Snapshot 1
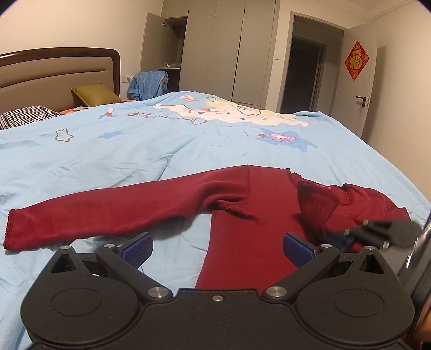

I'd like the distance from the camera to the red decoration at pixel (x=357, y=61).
1.70m.

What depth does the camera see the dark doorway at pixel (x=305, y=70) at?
3.61m.

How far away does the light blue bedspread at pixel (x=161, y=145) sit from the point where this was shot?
0.55m.

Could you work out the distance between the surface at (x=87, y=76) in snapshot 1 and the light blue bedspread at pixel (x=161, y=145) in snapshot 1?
1.59m.

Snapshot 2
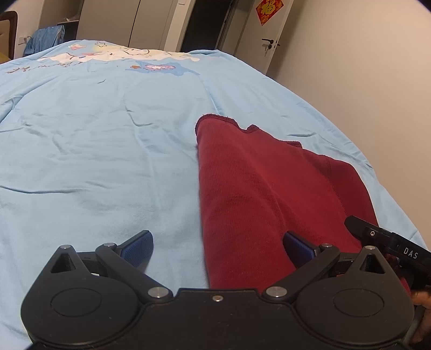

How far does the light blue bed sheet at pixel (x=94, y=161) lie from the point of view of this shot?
0.19m.

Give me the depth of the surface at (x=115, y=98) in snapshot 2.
0.33m.

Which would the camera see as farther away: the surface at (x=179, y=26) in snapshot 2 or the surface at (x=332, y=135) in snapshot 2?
The surface at (x=179, y=26) in snapshot 2.

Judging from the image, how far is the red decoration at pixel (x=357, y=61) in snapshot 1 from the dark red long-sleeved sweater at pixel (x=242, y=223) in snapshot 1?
2.69m.

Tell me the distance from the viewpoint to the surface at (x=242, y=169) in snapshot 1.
0.46m.

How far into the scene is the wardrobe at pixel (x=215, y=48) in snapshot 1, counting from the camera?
2.42m.

